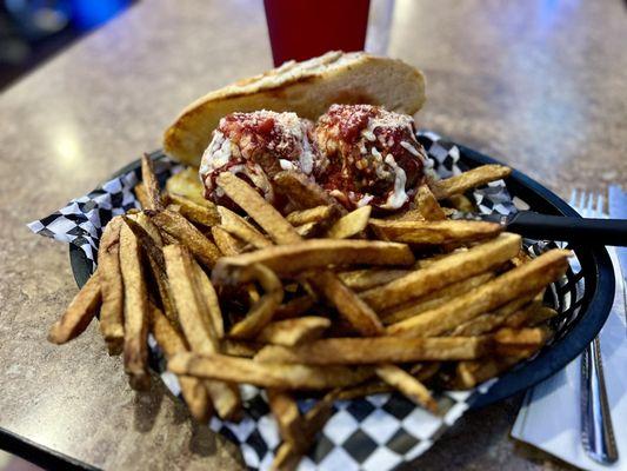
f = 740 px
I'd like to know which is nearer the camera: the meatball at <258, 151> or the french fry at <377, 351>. The french fry.
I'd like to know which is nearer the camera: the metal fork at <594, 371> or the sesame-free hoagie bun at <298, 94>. The metal fork.
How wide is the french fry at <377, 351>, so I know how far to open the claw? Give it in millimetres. Approximately 10 mm.
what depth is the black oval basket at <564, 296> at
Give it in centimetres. Approximately 37.1 cm.
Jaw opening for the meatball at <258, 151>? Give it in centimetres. Approximately 6.1 cm.
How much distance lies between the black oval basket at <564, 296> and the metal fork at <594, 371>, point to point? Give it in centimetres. Approximately 4.7 cm.
